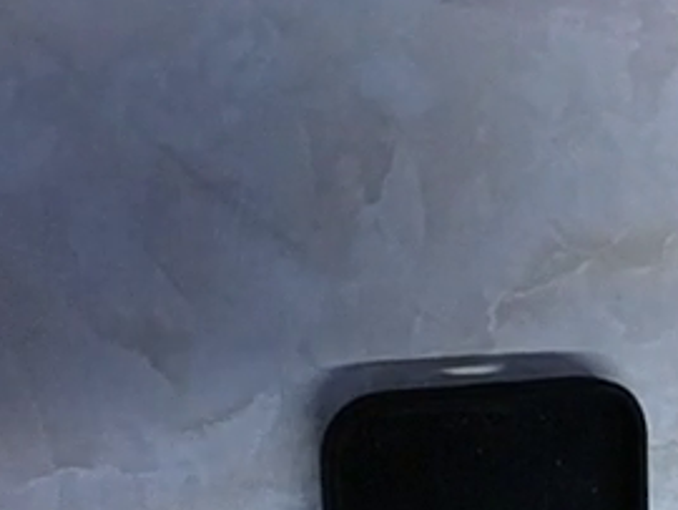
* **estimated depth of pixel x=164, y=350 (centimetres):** 18.6
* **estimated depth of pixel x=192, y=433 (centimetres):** 18.7
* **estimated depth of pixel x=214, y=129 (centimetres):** 18.9
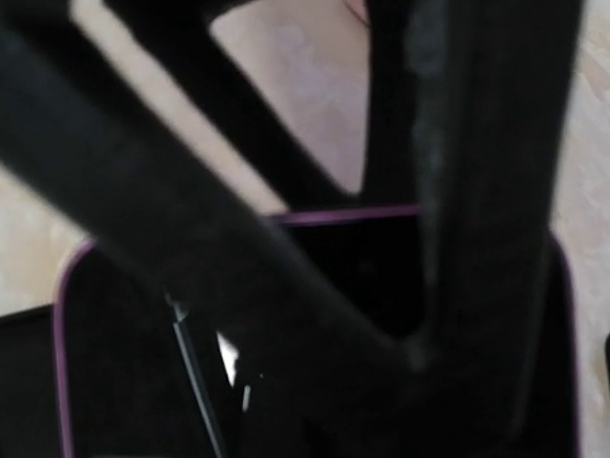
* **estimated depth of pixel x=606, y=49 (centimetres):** 42.5
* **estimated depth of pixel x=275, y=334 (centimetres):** 6.1
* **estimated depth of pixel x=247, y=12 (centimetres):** 33.6
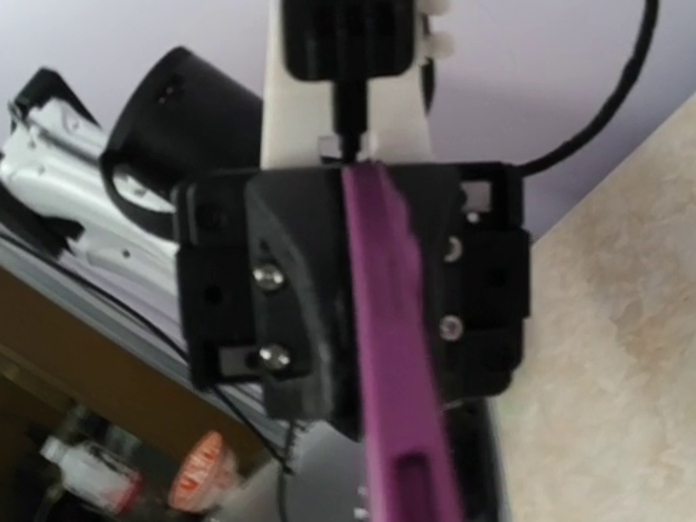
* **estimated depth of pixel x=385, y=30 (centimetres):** 17.8
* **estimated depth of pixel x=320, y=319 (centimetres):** 12.9
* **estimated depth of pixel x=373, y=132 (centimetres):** 20.6
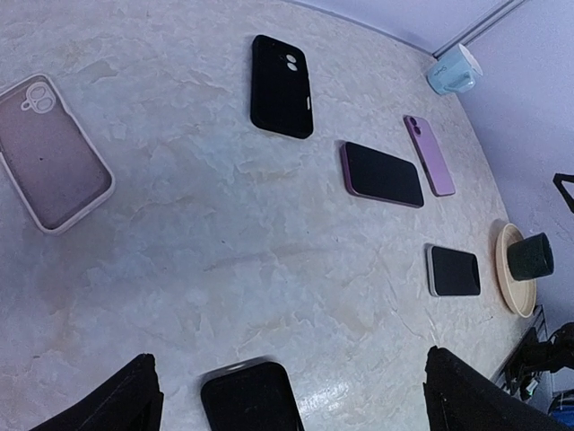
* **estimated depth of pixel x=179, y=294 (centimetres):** 23.8
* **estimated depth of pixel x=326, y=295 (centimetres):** 30.7
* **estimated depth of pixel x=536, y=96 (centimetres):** 56.9
